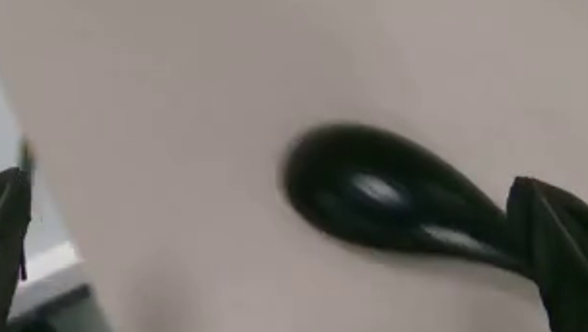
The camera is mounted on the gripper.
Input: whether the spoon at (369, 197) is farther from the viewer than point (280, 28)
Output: No
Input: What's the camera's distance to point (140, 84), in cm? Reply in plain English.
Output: It's roughly 23.2 centimetres from the lens.
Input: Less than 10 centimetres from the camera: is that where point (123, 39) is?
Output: No
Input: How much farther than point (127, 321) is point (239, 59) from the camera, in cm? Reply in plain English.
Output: That's about 3.8 centimetres.
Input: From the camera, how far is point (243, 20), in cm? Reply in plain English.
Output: Depth: 25.0 centimetres.
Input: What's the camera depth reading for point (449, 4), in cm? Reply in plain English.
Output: 27.8 centimetres or so.
